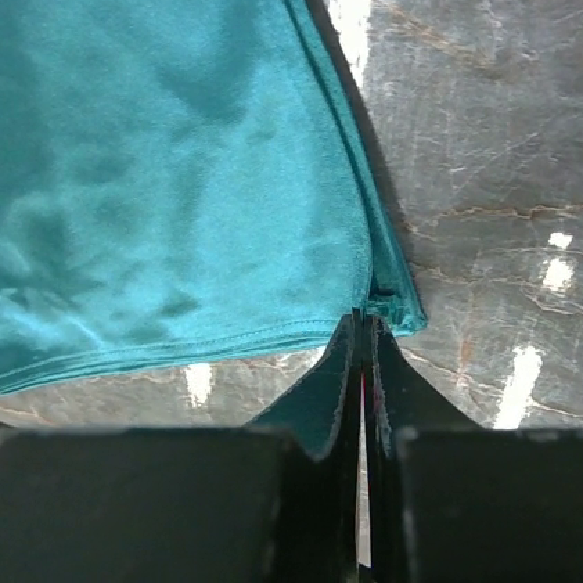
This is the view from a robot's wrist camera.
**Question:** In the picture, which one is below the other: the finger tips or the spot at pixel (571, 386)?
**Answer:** the spot at pixel (571, 386)

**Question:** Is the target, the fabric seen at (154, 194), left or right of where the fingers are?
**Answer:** left

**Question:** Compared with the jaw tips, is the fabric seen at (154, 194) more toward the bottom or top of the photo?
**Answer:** top

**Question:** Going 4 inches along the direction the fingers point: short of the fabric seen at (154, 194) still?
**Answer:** no

